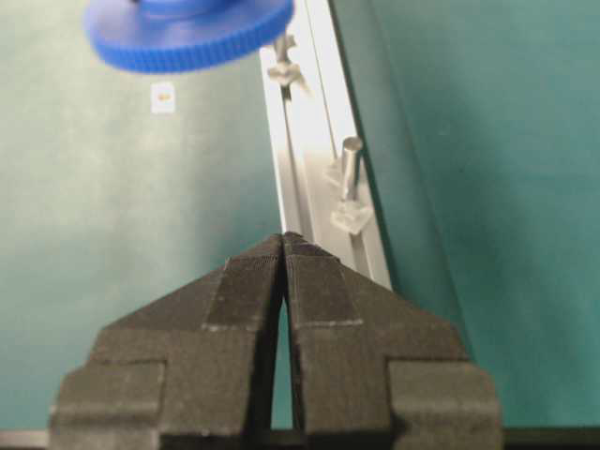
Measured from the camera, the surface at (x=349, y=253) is 37 centimetres away.
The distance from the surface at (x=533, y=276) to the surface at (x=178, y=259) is 23 centimetres.
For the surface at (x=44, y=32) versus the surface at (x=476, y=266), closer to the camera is the surface at (x=476, y=266).
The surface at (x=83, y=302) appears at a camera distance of 39 centimetres.
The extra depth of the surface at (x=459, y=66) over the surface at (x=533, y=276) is 10 centimetres.
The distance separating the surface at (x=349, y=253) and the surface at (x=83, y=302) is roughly 17 centimetres.
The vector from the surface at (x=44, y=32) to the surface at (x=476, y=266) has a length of 40 centimetres.
